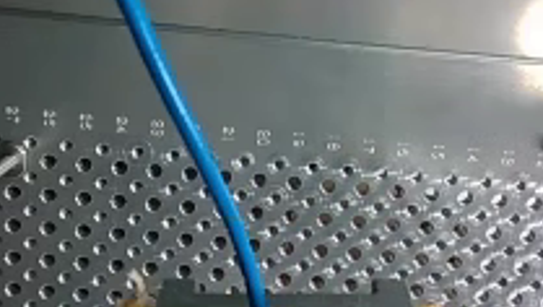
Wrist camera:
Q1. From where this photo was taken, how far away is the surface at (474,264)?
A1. The camera is 0.461 metres from the surface at (474,264).

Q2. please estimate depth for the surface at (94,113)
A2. 0.440 metres from the camera.

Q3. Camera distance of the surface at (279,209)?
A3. The camera is 0.453 metres from the surface at (279,209).

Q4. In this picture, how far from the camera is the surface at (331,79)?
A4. 0.436 metres from the camera.

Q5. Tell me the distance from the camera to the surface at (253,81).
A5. It's roughly 0.436 metres from the lens.

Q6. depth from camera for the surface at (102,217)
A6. Depth: 0.458 metres.

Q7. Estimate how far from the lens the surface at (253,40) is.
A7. The depth is 0.431 metres.

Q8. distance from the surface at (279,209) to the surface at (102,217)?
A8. Best guess: 0.104 metres.

